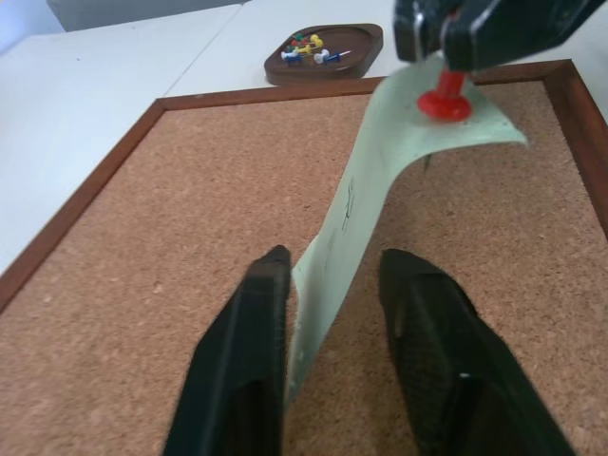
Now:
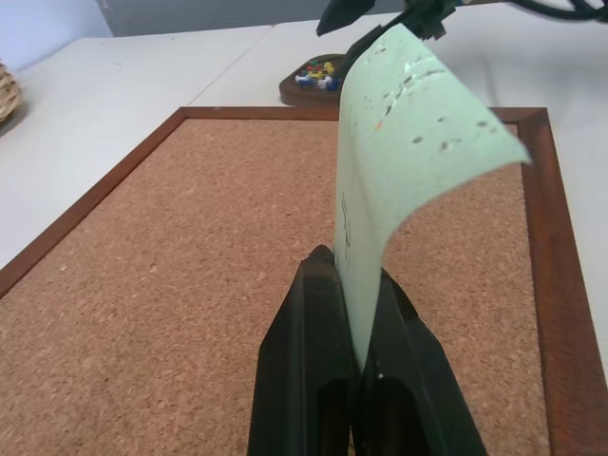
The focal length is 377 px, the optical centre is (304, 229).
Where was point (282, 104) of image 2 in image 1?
[271, 84]
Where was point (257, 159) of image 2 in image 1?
[257, 147]
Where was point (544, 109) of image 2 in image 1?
[569, 61]
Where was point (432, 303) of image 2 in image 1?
[502, 294]
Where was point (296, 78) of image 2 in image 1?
[282, 55]
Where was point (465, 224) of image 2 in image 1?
[516, 197]
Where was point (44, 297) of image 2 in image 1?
[29, 338]
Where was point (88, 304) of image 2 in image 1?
[86, 340]
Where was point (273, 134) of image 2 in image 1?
[268, 118]
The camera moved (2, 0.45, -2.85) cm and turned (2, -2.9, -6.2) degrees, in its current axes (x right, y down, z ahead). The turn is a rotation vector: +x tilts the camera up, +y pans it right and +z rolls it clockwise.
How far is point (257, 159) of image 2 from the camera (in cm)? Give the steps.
In image 1: (257, 147)
Lens distortion: small
With the camera's turn undone = (257, 147) rotated by (-2, 2.9, 6.2) degrees = (285, 157)
Parallax in x = 285 − 257 = 28 px
Pixels from centre = 285 − 304 = -19 px
Depth = (focal length × move right − pixels from centre × move ahead) ÷ parallax = (377 × 2 − (-19) × (-2.85)) ÷ 28 = (754 − 54.15) ÷ 28 = 699.85 ÷ 28 = 25.0 cm
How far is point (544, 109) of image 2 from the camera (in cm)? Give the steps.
In image 1: (569, 61)
Lens distortion: small
With the camera's turn undone = (569, 61) rotated by (-2, 2.9, 6.2) degrees = (611, 101)
Parallax in x = 611 − 544 = 67 px
Pixels from centre = 611 − 304 = 307 px
Depth = (focal length × move right − pixels from centre × move ahead) ÷ parallax = (377 × 2 − 307 × (-2.85)) ÷ 67 = (754 − (-874.95)) ÷ 67 = 1628.95 ÷ 67 = 24.3 cm
